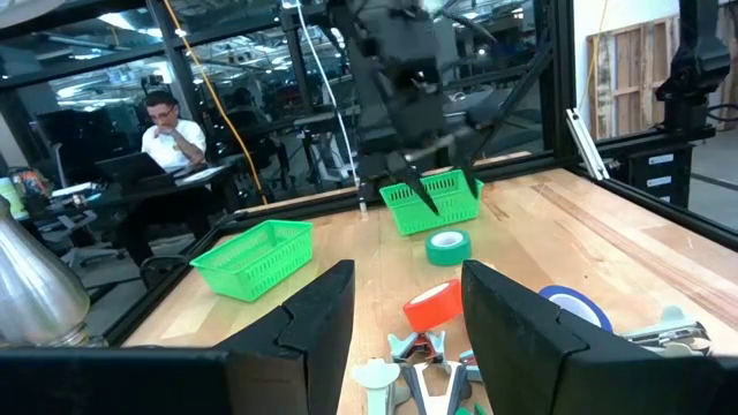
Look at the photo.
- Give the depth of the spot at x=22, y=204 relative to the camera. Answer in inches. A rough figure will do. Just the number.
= 92
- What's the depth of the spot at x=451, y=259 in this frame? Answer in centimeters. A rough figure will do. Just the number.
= 49
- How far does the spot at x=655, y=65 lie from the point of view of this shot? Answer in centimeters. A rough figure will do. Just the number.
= 295
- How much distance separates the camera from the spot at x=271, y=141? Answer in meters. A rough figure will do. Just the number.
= 2.95
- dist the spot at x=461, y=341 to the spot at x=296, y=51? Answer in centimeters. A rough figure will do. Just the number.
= 287
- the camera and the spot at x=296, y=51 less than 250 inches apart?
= Yes
